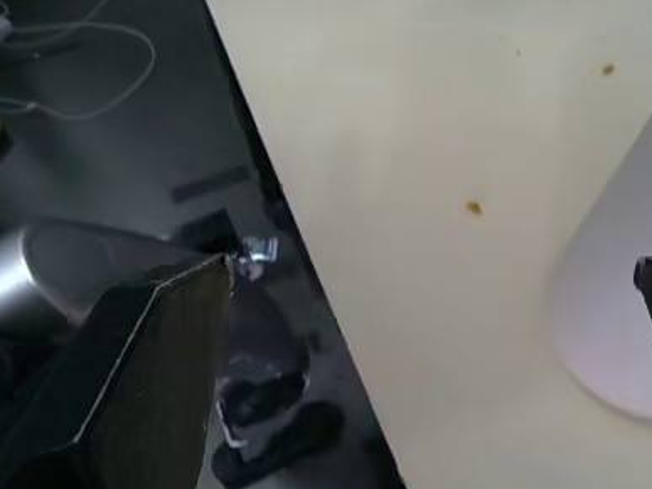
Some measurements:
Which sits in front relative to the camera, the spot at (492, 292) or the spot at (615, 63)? The spot at (492, 292).
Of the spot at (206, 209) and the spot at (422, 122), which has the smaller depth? The spot at (422, 122).
